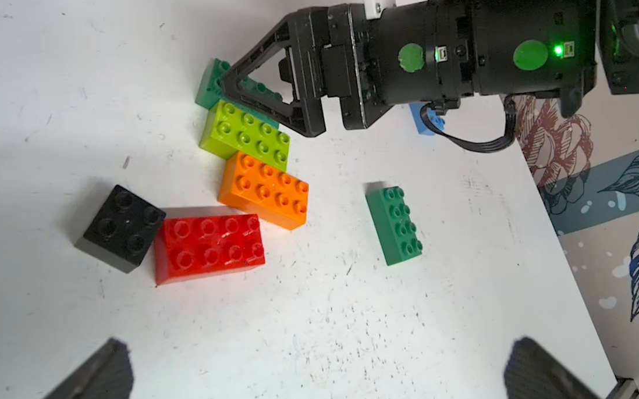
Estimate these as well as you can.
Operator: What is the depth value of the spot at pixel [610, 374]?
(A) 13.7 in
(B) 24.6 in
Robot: B
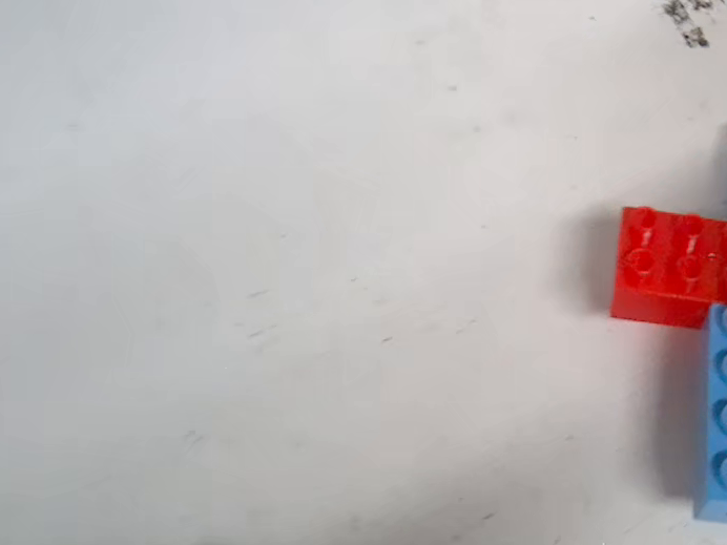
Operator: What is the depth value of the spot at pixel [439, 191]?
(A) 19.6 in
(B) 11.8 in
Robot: B
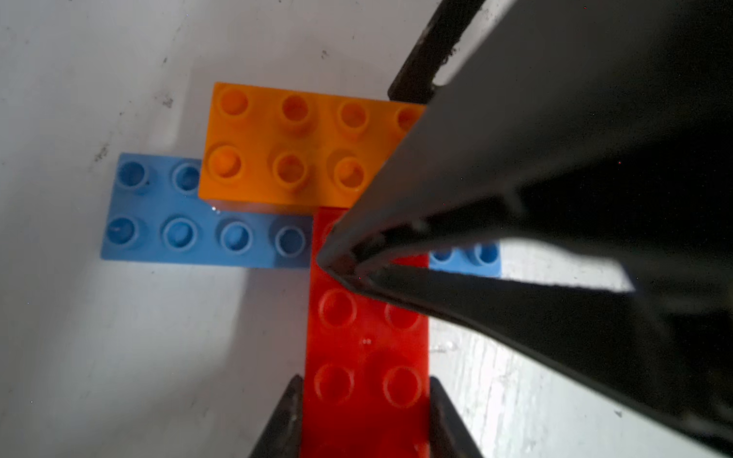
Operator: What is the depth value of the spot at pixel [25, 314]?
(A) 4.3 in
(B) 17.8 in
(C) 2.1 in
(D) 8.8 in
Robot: A
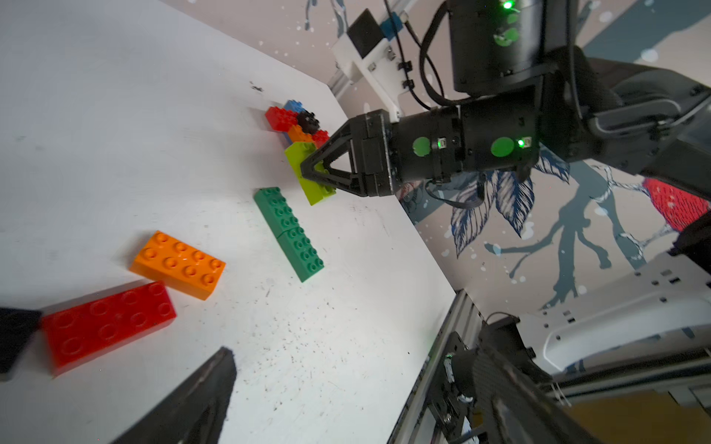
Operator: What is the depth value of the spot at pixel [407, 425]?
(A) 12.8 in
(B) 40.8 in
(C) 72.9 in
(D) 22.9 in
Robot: A
